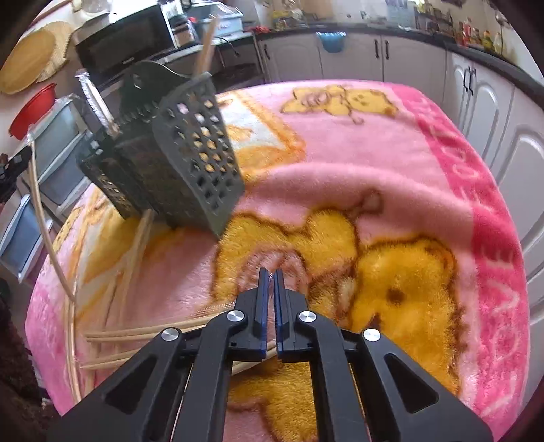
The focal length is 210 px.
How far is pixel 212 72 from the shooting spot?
1271 millimetres

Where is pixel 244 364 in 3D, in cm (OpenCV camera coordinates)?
(-1.6, 8.9, 11.0)

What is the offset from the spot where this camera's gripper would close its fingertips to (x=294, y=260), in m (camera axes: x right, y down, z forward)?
(0.017, -0.009, 0.024)

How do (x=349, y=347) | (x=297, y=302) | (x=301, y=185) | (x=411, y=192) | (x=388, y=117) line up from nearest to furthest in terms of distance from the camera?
(x=349, y=347) → (x=297, y=302) → (x=411, y=192) → (x=301, y=185) → (x=388, y=117)

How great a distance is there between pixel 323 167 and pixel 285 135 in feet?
0.344

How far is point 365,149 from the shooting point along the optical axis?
0.215 m

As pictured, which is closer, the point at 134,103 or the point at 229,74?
the point at 134,103

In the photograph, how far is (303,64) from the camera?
109.5 cm

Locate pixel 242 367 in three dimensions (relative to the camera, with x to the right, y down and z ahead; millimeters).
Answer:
(-17, 91, 109)

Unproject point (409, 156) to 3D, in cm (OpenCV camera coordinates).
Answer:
(16.1, -7.7, 19.3)

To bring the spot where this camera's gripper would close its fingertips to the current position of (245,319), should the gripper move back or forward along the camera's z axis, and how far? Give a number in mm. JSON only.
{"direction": "back", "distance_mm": 51}

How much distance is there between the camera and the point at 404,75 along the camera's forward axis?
0.813 meters

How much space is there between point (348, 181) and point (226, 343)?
15.9cm

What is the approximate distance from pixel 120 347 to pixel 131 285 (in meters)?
0.064

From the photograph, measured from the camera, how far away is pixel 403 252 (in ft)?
0.437

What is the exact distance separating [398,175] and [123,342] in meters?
0.296

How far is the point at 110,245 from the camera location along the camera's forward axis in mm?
216

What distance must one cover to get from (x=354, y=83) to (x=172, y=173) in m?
0.476

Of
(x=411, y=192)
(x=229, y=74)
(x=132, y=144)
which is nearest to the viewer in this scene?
(x=132, y=144)

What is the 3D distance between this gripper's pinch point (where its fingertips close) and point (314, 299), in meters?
0.032

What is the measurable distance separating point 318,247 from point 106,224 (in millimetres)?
303

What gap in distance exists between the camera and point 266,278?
0.364 ft

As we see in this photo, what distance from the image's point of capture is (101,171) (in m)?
0.155

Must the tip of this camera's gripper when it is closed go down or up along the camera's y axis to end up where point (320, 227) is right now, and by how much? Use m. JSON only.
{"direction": "up", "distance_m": 0.033}

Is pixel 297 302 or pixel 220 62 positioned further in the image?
pixel 220 62

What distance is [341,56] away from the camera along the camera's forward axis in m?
0.929
